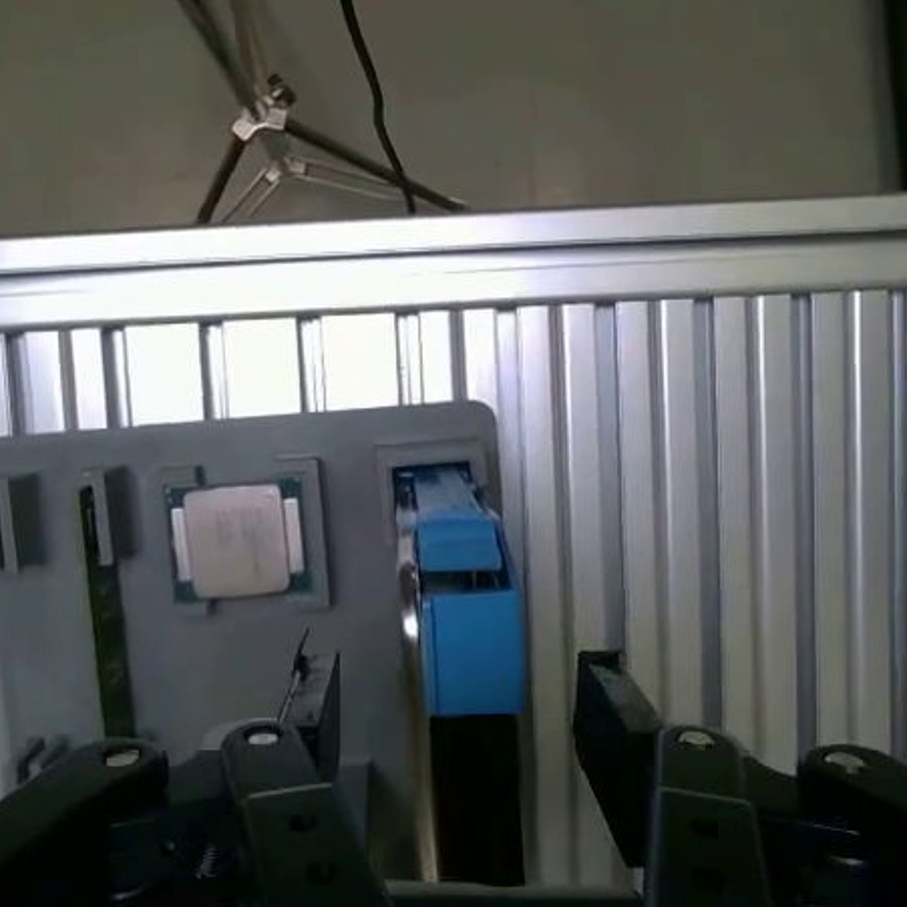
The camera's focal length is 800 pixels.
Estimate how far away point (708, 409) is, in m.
0.324
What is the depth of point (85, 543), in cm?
29.2
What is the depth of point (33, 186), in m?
1.114
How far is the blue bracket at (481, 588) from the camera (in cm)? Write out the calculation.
Physical span ~ 2.1 cm
Opposite edges: (422, 595), (518, 584)
Span in the image = sqrt((518 - 422)**2 + (595 - 584)**2) = 97 px
Depth = focal length * physical span / span in the image = 800 * 2.1 / 97 = 17.3 cm
